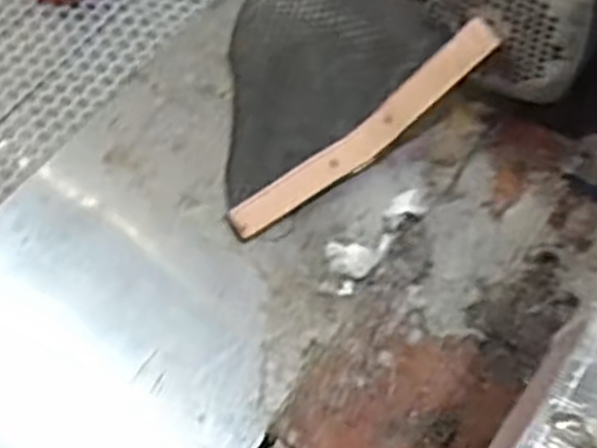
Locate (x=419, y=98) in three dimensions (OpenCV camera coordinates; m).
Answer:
(0.085, -0.088, 0.587)

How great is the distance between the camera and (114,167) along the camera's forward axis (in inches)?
23.85

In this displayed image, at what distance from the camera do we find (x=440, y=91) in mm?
581

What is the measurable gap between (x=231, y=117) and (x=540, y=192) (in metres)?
0.230

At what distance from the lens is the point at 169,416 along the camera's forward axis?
1.754 ft

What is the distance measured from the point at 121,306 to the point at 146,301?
0.017m

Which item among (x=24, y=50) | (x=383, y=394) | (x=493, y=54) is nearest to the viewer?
(x=383, y=394)

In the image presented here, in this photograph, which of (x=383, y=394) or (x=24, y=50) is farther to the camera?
(x=24, y=50)

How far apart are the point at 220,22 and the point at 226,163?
0.129 metres

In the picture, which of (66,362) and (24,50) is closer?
(66,362)

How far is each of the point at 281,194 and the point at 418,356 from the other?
0.152 metres

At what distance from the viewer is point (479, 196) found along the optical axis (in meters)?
0.596

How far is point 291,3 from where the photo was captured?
66.2 cm

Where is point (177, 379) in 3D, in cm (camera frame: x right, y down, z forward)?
(-7.7, 9.7, 54.7)

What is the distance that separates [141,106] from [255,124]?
89 mm

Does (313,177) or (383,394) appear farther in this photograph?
(313,177)

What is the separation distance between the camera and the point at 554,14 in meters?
0.521

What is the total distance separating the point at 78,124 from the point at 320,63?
0.646ft

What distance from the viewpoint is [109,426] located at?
0.535 m

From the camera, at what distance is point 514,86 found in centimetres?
58.9

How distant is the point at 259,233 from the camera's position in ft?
1.945

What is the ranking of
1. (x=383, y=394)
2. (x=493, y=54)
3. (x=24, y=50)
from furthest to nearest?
1. (x=24, y=50)
2. (x=493, y=54)
3. (x=383, y=394)

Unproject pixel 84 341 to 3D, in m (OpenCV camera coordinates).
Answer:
(-0.139, 0.075, 0.558)
